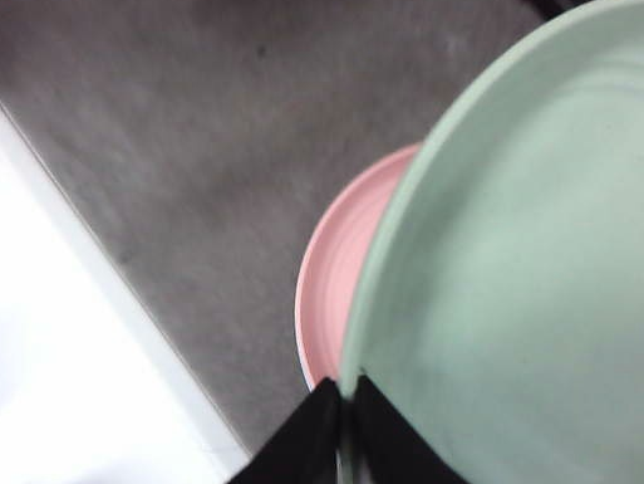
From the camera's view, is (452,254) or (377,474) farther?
(452,254)

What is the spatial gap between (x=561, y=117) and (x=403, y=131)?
0.234m

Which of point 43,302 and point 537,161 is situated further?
point 43,302

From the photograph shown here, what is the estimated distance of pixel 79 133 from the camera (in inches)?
14.23

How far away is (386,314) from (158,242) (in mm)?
254

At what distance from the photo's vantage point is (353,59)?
0.374 meters

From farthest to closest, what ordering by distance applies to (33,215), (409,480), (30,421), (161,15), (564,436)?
(161,15) > (33,215) > (30,421) > (564,436) > (409,480)

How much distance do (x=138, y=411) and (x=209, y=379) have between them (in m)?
0.043

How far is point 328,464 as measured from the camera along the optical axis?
9.9 centimetres

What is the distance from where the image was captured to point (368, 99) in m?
0.368

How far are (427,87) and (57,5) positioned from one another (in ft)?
0.806

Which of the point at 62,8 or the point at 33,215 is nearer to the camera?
the point at 33,215

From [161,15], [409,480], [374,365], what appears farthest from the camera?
[161,15]

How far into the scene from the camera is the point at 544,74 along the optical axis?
12.3 centimetres

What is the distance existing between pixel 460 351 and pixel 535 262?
30 mm

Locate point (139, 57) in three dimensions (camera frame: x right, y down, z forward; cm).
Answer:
(-11.6, -11.8, 37.3)

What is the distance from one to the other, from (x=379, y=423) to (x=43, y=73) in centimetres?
35.7

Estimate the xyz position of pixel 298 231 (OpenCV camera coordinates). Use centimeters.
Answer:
(-1.5, -0.6, 34.9)

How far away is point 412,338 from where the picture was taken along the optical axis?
13.0cm

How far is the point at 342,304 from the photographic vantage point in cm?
32.8

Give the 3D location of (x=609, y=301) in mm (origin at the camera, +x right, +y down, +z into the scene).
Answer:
(79, 16, 153)

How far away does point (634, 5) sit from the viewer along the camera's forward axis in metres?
0.119

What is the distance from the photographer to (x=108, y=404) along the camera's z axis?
0.329m
